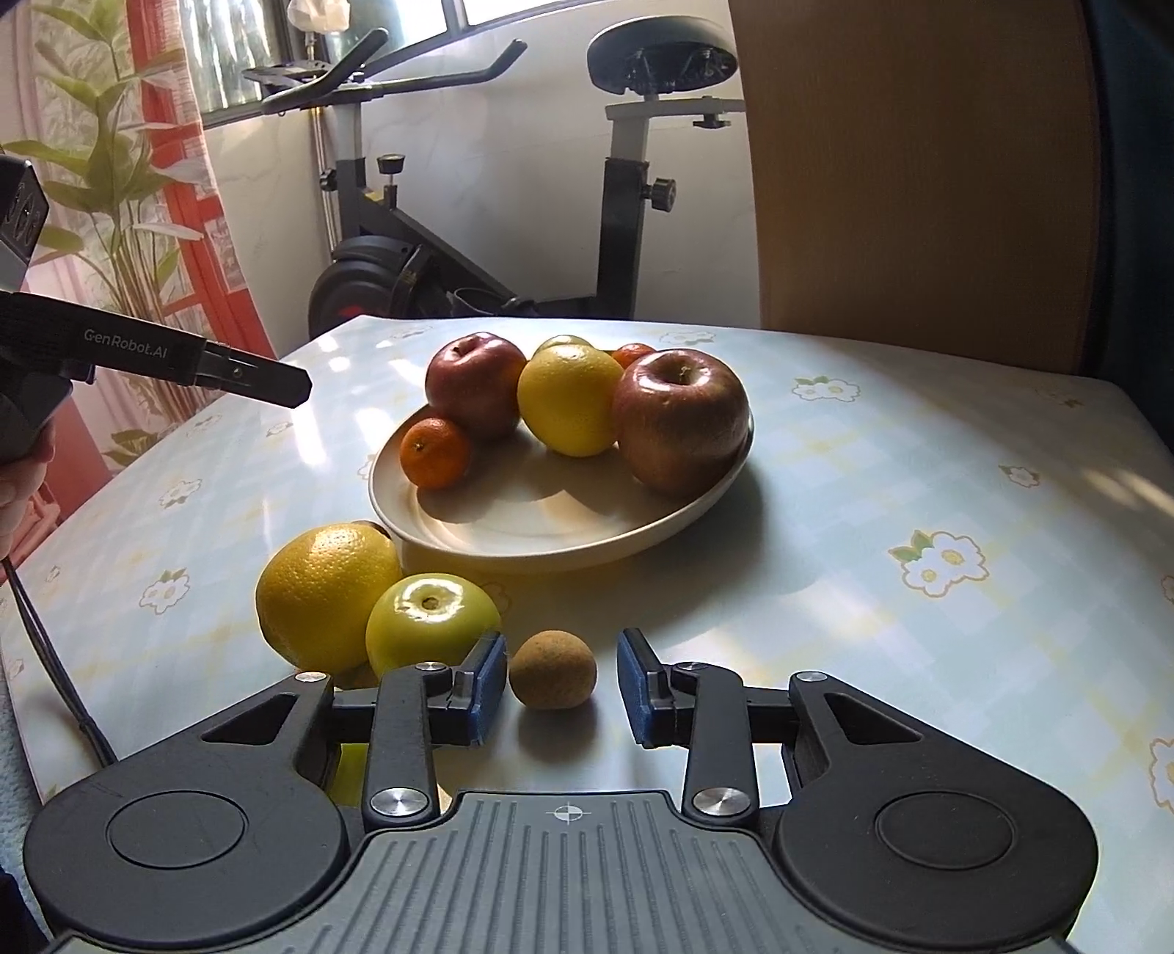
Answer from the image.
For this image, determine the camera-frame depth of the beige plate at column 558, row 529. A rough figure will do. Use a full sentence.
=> The depth of the beige plate at column 558, row 529 is 25 centimetres.
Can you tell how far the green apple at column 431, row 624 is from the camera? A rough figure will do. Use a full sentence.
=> Seen from the camera, the green apple at column 431, row 624 lies at a depth of 17 centimetres.
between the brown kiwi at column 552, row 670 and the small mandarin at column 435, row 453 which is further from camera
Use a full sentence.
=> Of the brown kiwi at column 552, row 670 and the small mandarin at column 435, row 453, the one farther from the camera is the small mandarin.
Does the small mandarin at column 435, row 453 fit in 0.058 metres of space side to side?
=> Yes.
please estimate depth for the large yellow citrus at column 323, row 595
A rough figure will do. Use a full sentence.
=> Seen from the camera, the large yellow citrus at column 323, row 595 lies at a depth of 18 centimetres.
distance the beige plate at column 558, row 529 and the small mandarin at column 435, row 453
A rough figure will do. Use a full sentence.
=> The straight-line distance between the beige plate at column 558, row 529 and the small mandarin at column 435, row 453 is 8 centimetres.
